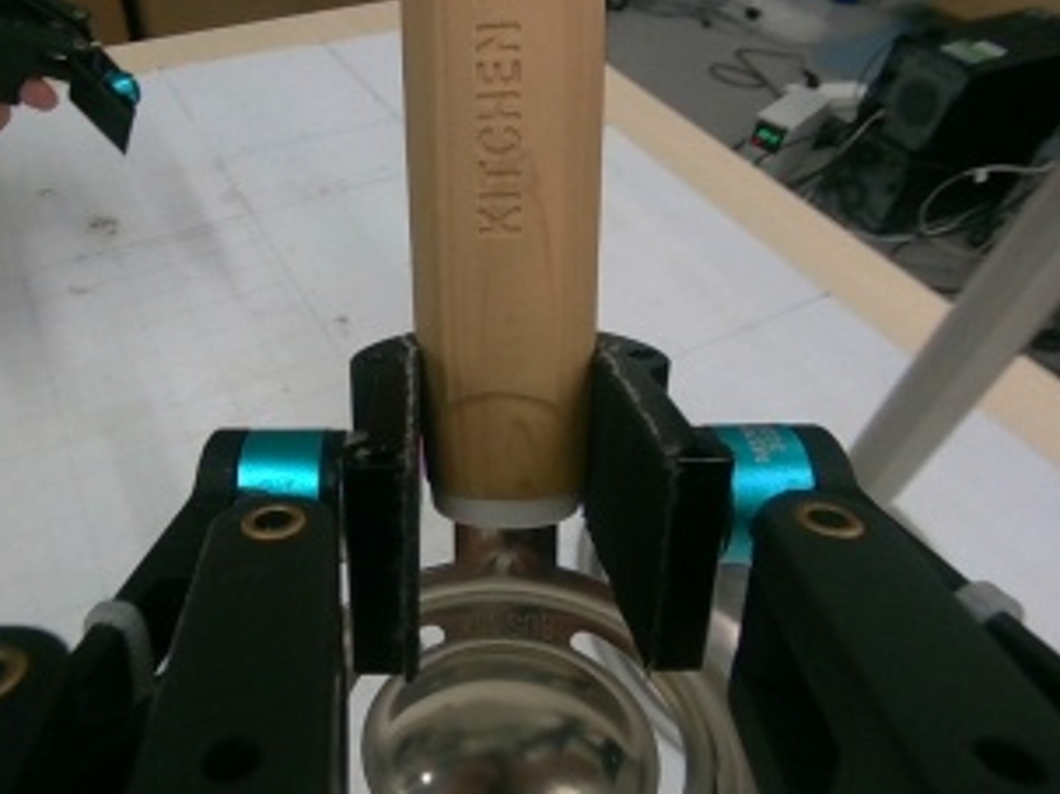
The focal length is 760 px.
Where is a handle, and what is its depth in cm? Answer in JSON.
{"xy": [502, 12], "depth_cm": 8.7}
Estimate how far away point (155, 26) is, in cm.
170.7
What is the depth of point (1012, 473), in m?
0.33
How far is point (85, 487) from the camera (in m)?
0.30
